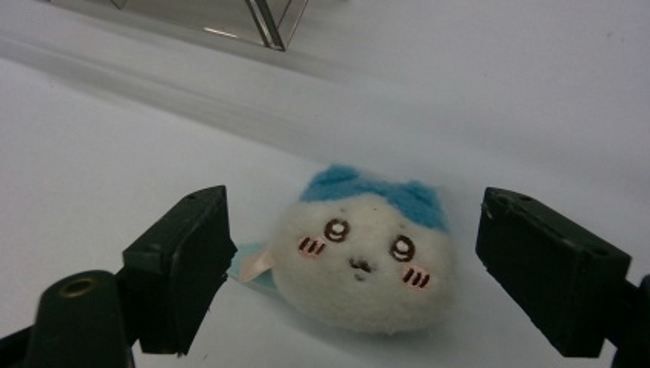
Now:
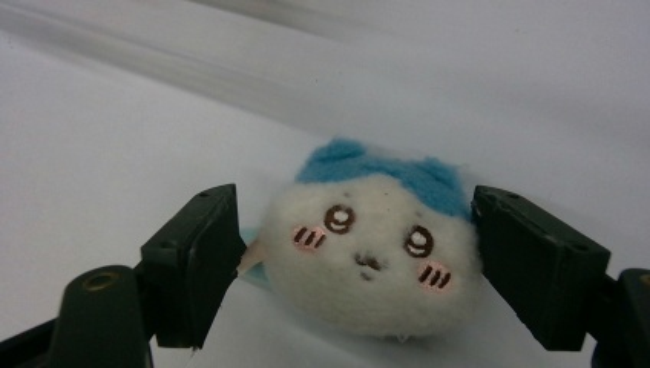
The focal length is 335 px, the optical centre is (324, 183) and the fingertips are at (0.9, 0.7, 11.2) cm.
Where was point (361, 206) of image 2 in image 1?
[355, 219]
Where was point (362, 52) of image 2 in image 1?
[357, 93]
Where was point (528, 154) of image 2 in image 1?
[496, 178]
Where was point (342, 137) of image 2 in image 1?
[339, 163]
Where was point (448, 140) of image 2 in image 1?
[430, 166]
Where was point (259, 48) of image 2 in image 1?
[267, 87]
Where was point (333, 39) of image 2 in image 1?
[332, 81]
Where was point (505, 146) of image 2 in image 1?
[477, 171]
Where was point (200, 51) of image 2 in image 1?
[214, 89]
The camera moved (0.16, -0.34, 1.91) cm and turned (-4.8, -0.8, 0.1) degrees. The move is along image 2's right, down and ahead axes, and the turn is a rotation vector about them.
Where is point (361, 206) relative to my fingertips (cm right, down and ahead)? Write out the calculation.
Match in image 1: (355, 219)
Lens distortion: small
With the camera's turn undone = (355, 219) rotated by (4.8, 0.8, -0.1) degrees = (360, 191)
Parallax in y = 191 - 206 = -15 px
Pixels from centre = 191 - 183 = 8 px
Depth = (focal length × move down - pixels from centre × move ahead) / parallax = (335 × (-0.34) - 8 × 1.91) / (-15) = (-113.9 - 15.28) / (-15) = -129.18 / (-15) = 8.6 cm
Right of the camera = (x - centre x) × depth / focal length = (361 - 324) × 8.6 / 335 = 0.9 cm
Down from the camera = (y - centre y) × depth / focal length = (206 - 183) × 8.6 / 335 = 0.6 cm
Offset = (right, down, depth) - fingertips = (0.9, 0.6, 8.6) - (0.9, 0.7, 11.2) = (0.0, -0.1, -2.6) cm
If I closed now, would that point be between the fingertips? yes
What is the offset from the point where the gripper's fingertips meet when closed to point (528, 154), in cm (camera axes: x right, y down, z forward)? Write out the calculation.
Match in image 1: (496, 178)
Lens distortion: small
With the camera's turn undone = (496, 178) rotated by (4.8, 0.8, -0.1) degrees = (503, 149)
Parallax in x = 503 - 528 = -25 px
Pixels from centre = 503 - 324 = 179 px
Depth = (focal length × move right - pixels from centre × move ahead) / parallax = (335 × 0.16 - 179 × 1.91) / (-25) = (53.6 - 341.89) / (-25) = -288.29 / (-25) = 11.5 cm
Right of the camera = (x - centre x) × depth / focal length = (528 - 324) × 11.5 / 335 = 7.0 cm
Down from the camera = (y - centre y) × depth / focal length = (154 - 183) × 11.5 / 335 = -1.0 cm
Offset = (right, down, depth) - fingertips = (7.0, -1.0, 11.5) - (0.9, 0.7, 11.2) = (6.1, -1.7, 0.3) cm
If I closed now, would that point be between the fingertips? no
